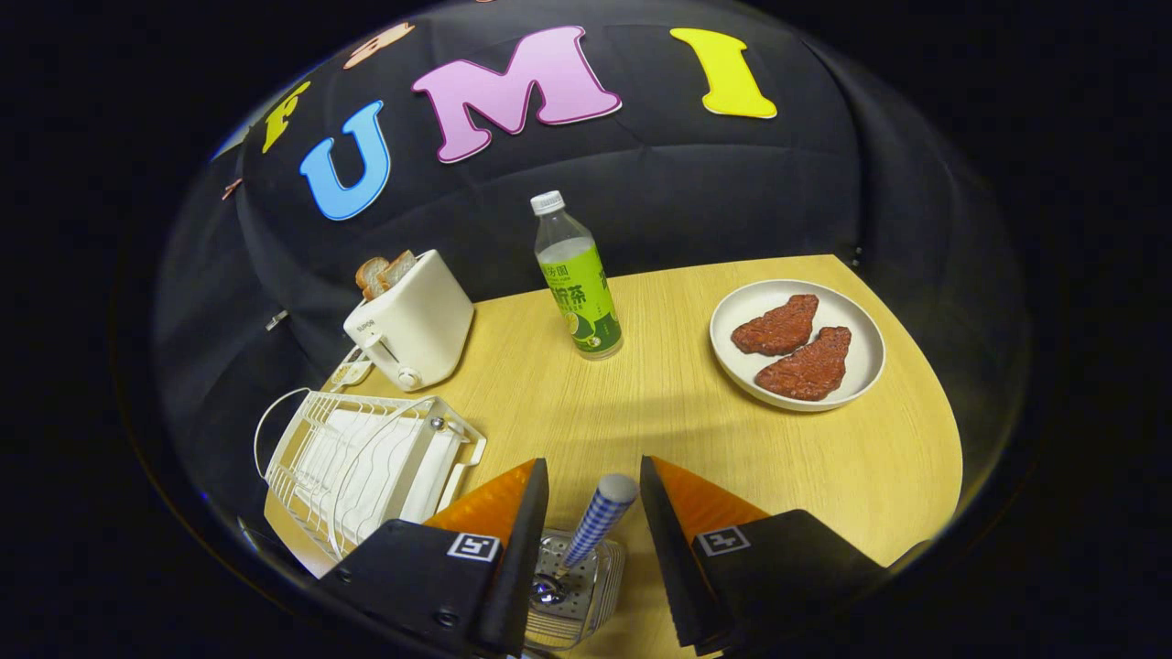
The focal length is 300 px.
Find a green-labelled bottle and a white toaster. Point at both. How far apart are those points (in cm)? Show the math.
Green-labelled bottle: pixel (577, 286), depth ≈ 27.8 cm
White toaster: pixel (412, 322), depth ≈ 33.6 cm
Offset in the image plane ≈ 22.0 cm
Depth offset = 33.6 - 27.8 = 5.8 cm
Straight-line distance = sqrt(offset in the image plane^2 + depth offset^2) = sqrt(22.0^2 + 5.8^2) = 22.8 cm
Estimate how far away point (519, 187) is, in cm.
46.9
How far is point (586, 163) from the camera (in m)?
0.436
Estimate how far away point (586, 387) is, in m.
0.321
